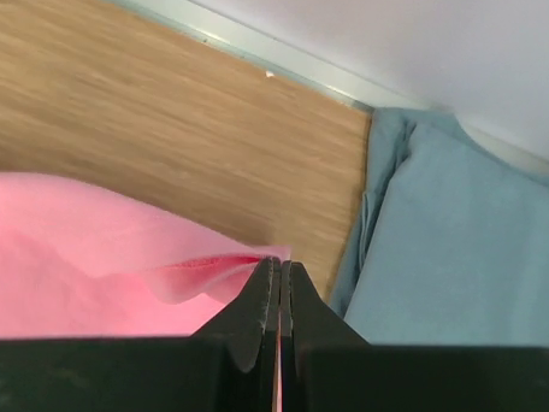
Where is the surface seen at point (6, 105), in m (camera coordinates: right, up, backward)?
(-0.181, 0.068, -0.324)

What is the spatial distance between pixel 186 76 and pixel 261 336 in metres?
0.305

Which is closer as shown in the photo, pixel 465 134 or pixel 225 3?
pixel 225 3

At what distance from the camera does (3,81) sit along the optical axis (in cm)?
32.6

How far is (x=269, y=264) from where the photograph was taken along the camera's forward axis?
0.139 metres

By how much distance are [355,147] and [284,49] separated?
97 millimetres

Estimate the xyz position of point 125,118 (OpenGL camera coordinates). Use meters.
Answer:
(-0.106, 0.062, -0.342)

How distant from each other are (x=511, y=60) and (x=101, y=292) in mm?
330

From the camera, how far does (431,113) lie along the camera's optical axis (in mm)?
395

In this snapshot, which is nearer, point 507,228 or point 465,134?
point 507,228

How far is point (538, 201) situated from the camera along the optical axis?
38.2 centimetres

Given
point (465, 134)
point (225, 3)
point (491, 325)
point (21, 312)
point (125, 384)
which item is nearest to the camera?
point (125, 384)

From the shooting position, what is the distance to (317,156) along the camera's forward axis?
372mm

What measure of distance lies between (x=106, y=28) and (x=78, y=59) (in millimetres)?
32

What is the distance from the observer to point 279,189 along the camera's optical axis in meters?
0.360

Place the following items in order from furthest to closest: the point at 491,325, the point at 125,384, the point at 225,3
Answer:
1. the point at 225,3
2. the point at 491,325
3. the point at 125,384

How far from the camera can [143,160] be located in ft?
1.114

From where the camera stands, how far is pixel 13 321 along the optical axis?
12.46 inches

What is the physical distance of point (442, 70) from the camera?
364 millimetres

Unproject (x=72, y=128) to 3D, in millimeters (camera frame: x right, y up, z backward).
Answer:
(-140, 54, -332)

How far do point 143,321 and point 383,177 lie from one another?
0.680 ft

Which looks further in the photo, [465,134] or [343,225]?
[465,134]

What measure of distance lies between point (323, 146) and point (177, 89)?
0.119m
